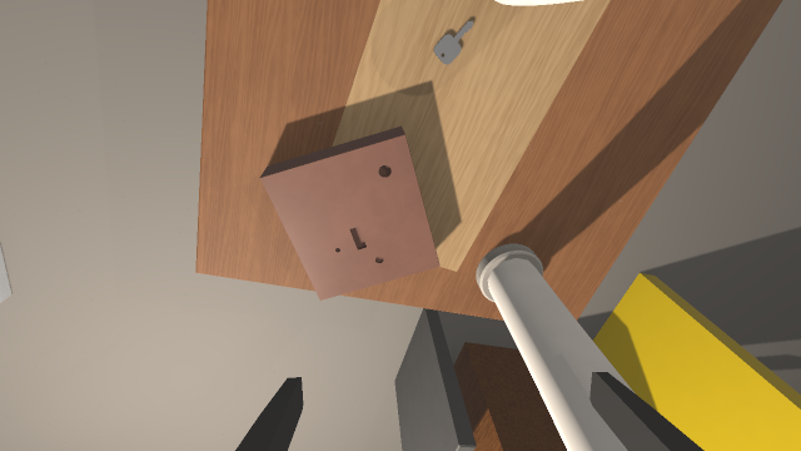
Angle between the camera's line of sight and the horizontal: 61 degrees
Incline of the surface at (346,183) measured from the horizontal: 0 degrees
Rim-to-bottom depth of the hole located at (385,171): 0.7 centimeters
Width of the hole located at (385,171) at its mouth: 1.4 centimeters
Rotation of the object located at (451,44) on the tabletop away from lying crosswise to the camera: 46 degrees
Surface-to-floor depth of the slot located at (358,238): 0.6 centimeters
